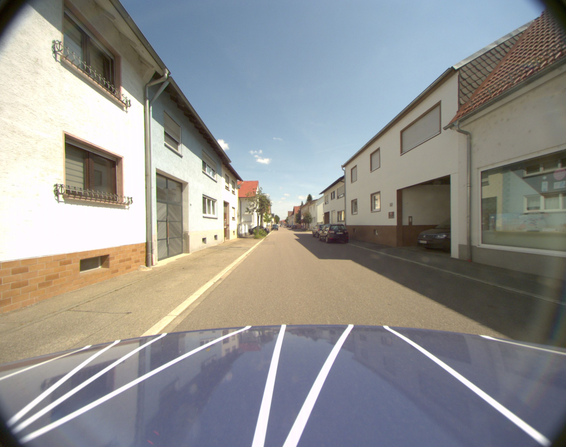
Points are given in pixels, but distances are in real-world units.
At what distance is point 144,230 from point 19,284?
10.8 ft

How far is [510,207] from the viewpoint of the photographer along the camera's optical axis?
6.52 m

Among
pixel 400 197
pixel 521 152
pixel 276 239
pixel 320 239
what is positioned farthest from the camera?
pixel 276 239

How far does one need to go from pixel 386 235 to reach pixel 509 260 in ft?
22.1

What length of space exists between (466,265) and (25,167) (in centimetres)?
1219

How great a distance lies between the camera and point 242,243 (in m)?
17.2

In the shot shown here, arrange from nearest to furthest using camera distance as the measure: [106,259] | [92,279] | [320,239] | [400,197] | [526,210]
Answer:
[92,279] < [106,259] < [526,210] < [400,197] < [320,239]

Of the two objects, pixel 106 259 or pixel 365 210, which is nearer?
pixel 106 259

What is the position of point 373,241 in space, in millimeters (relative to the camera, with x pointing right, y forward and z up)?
(6513, 14442, -1125)

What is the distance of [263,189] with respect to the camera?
22729 millimetres

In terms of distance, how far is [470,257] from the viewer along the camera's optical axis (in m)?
7.13

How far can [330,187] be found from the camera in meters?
25.7

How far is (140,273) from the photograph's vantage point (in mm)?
6314

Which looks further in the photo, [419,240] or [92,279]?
[419,240]

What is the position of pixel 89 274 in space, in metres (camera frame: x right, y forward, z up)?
(-4.86, 4.96, -1.22)

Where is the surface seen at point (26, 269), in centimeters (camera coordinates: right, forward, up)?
(-466, 359, -79)

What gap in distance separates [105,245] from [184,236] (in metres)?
4.72

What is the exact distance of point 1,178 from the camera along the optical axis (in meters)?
3.26

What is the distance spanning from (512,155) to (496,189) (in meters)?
1.40

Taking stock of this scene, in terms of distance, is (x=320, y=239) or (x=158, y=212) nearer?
(x=158, y=212)

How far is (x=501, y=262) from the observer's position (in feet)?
20.2

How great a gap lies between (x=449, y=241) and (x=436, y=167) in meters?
3.28

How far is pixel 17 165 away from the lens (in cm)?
346
